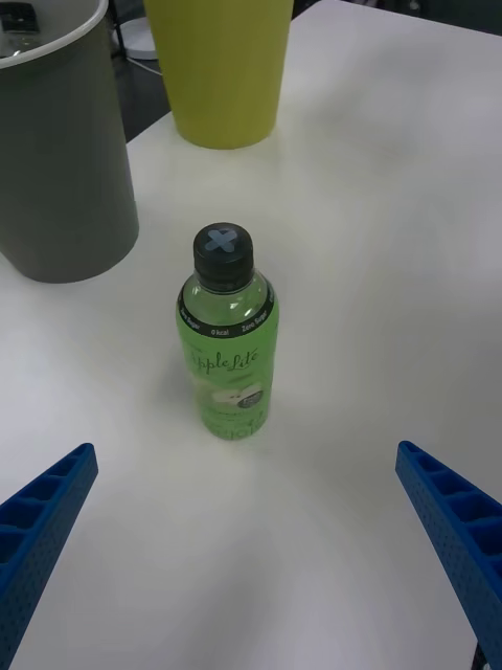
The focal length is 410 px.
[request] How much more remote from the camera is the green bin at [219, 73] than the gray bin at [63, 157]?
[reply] 15.7 cm
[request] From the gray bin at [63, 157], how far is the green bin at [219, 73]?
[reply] 26.2 cm
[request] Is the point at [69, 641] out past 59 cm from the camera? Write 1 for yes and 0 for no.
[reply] 0
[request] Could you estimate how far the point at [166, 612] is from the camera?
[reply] 29.0 cm
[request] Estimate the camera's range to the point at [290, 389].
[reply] 38.4 cm
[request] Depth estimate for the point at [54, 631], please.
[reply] 28.5 cm
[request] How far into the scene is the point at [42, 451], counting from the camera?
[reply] 35.4 cm
